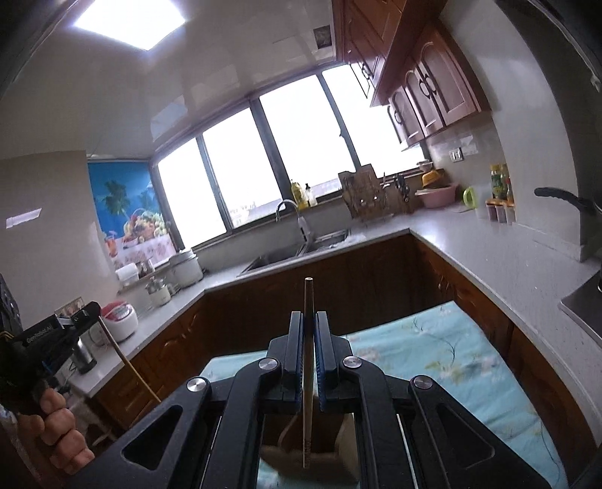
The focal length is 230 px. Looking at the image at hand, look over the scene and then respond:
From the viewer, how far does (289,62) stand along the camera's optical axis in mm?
1414

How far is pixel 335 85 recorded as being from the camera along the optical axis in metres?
1.663

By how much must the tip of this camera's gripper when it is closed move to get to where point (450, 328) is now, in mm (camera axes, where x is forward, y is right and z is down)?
(322, 340, 131)

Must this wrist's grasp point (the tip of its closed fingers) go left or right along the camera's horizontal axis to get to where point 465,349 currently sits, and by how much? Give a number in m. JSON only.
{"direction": "right", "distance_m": 0.333}

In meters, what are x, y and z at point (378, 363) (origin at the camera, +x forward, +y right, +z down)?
(0.456, 0.161, 0.234)

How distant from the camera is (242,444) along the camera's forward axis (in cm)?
4.1

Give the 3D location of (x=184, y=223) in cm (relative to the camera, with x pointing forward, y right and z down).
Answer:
(227.7, -133.2, -37.4)

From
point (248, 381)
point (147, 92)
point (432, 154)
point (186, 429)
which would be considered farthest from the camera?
point (432, 154)

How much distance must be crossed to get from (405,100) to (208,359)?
82.67 inches

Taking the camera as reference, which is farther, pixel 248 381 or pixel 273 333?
pixel 273 333

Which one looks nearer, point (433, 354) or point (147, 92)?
point (433, 354)

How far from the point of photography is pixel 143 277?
1.611 metres

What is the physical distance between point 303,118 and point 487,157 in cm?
154.0

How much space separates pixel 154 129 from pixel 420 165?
7.910 ft

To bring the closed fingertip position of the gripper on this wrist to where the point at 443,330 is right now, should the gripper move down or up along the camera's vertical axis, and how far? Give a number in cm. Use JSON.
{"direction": "down", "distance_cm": 13.5}

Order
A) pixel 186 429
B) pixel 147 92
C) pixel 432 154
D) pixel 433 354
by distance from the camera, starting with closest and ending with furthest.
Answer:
pixel 186 429 < pixel 433 354 < pixel 147 92 < pixel 432 154

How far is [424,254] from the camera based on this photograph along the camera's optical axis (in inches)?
41.44

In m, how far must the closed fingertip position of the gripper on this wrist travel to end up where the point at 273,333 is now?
1.540

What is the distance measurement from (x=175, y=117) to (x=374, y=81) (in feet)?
5.611

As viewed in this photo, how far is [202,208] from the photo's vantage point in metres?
2.198

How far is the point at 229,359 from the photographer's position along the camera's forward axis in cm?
66.8

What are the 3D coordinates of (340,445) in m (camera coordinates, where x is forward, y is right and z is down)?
(0.191, 0.038, 0.206)

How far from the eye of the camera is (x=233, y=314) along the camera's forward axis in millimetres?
1575

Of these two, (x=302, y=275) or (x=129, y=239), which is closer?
(x=302, y=275)

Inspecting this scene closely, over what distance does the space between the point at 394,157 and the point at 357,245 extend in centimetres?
104.6

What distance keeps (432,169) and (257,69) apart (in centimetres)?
169.8

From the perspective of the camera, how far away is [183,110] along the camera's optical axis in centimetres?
155.1
